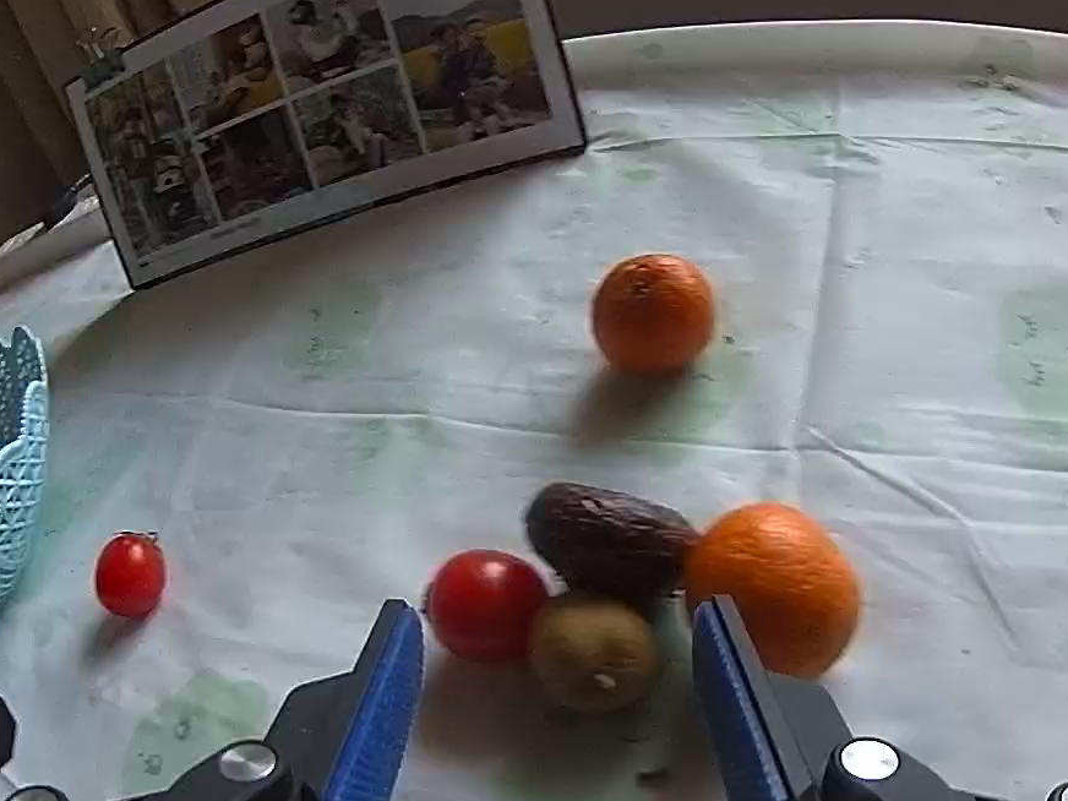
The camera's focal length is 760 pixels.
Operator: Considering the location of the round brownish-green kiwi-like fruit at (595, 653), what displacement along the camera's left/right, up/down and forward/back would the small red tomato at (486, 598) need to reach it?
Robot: 2.4 cm to the right, then 0.8 cm down, then 1.7 cm back
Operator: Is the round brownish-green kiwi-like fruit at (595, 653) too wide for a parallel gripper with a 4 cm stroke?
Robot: nope
